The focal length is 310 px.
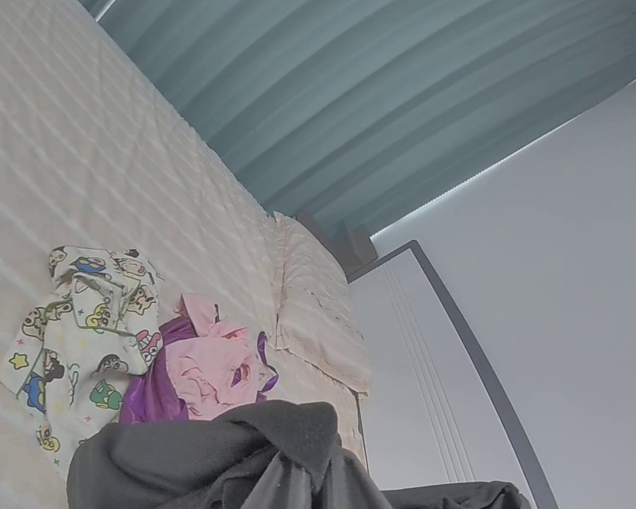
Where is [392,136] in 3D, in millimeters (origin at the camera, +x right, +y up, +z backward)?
(367, 591, -1487)

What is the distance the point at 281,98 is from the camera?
1.371 metres

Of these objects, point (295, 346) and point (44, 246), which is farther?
point (295, 346)

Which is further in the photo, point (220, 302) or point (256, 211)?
point (256, 211)

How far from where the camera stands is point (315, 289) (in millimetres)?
993

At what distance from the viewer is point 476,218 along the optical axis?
4.310 ft

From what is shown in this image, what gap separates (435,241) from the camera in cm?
136.7

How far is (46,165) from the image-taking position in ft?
1.439

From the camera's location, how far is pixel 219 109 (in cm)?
137.4

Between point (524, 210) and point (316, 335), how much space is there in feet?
3.358

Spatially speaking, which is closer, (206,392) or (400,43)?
(206,392)

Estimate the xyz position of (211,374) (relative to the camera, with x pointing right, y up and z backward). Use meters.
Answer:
(-0.168, -0.184, -0.443)

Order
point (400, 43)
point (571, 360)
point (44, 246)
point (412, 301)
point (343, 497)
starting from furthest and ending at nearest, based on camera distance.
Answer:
point (400, 43) > point (412, 301) > point (571, 360) > point (44, 246) > point (343, 497)

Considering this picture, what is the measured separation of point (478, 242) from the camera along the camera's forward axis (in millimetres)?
1194

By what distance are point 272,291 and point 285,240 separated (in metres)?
0.337

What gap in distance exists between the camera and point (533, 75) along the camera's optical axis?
4.291ft

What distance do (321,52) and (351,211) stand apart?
0.812m

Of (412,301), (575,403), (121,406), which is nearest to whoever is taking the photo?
(121,406)

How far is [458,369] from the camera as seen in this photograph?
2.675 feet

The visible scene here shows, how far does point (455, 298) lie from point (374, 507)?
1106 mm

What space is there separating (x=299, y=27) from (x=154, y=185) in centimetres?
102.3

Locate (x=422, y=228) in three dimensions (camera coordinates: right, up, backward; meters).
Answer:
(0.520, 0.136, -1.500)

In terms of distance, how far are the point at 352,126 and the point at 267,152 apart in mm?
428
